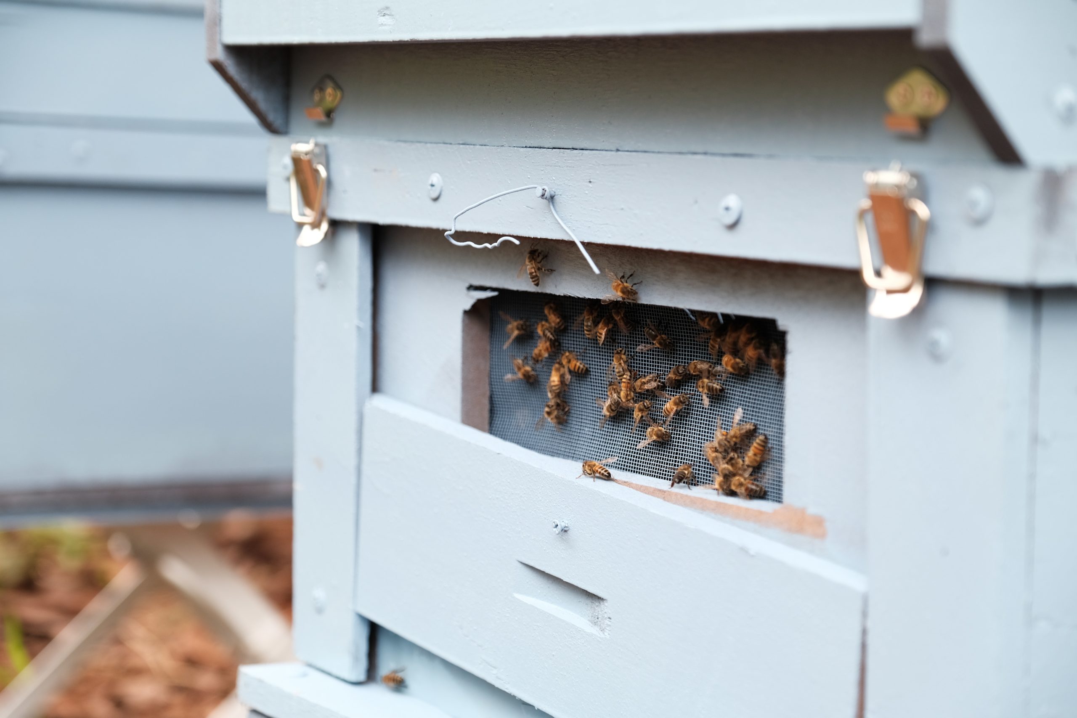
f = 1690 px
**What's the end-to-end length of the gold-colored latch seen at (893, 241)?
A. 1.1 inches
B. 2.0 inches**
B

**the gold-colored latch seen at (893, 241), width
A. 7.0 inches
B. 1.8 inches
C. 0.9 inches
D. 3.5 inches**
C

